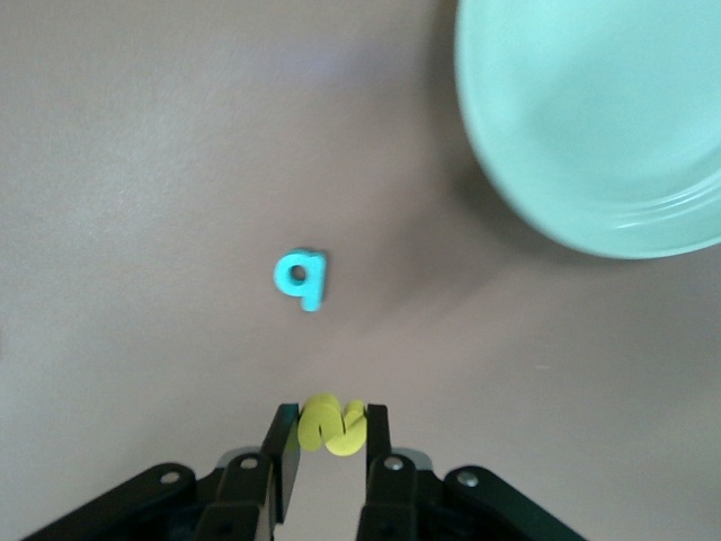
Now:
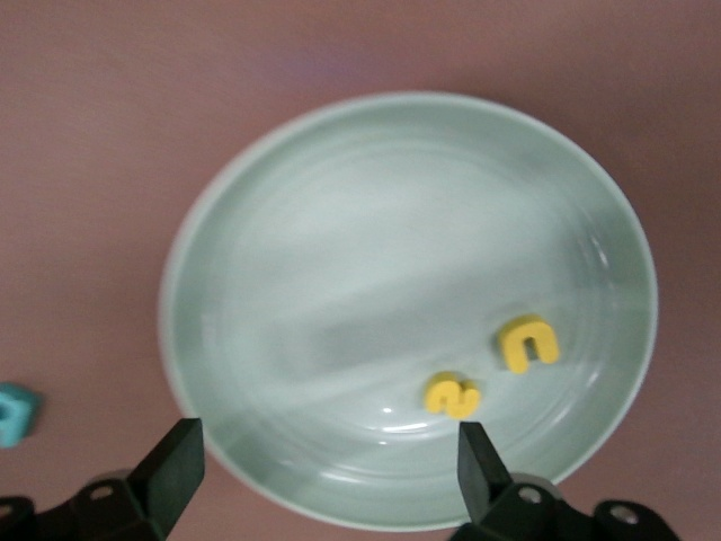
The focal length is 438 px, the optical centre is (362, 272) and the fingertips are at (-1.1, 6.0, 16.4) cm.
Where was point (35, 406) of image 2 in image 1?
[326, 263]
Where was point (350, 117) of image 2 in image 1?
out of view
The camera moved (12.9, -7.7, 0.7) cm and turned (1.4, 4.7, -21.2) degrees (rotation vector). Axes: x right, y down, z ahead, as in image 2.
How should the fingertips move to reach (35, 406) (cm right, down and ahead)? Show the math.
Same point in image 1: (326, 263)
Lens distortion: small
Corrected for the turn = (326, 263) rotated by (-1.4, -4.7, 21.2) degrees = (294, 254)
Disparity in x = 294 - 35 = 259 px
Pixels from centre = 294 - 362 = -68 px
Depth = (focal length * move right - pixels from centre * move ahead) / disparity = (438 * 12.9 - (-68) * 0.7) / 259 = (5650.2 - (-47.6)) / 259 = 5697.8 / 259 = 22.0 cm
Right of the camera: about -16.7 cm
Down from the camera: about 6.8 cm
Offset = (right, down, depth) - fingertips = (-16.7, 6.8, 22.0) - (-1.1, 6.0, 16.4) = (-15.6, 0.8, 5.6) cm
If I closed now, would that point be between the fingertips? no
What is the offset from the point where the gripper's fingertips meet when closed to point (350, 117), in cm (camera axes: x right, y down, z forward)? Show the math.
Same point in image 1: out of view, so can't triangulate
Depth by eye: about 15.2 cm
Right of the camera = (x - centre x) * depth / focal length = (350 - 362) * 15.2 / 438 = -0.4 cm
Down from the camera = (y - centre y) * depth / focal length = (117 - 272) * 15.2 / 438 = -5.4 cm
Offset = (right, down, depth) - fingertips = (-0.4, -5.4, 15.2) - (-1.1, 6.0, 16.4) = (0.7, -11.4, -1.2) cm
If I closed now, would that point be between the fingertips? no
